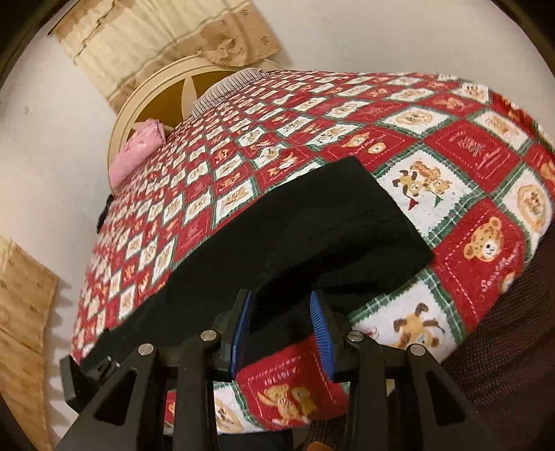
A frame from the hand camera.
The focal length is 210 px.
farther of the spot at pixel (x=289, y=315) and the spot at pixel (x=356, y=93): The spot at pixel (x=356, y=93)
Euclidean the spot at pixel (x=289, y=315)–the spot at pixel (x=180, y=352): 0.110 m
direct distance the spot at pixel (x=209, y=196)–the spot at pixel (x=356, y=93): 0.419 m
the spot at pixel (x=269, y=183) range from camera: 0.291 m
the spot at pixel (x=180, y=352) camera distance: 0.068 m
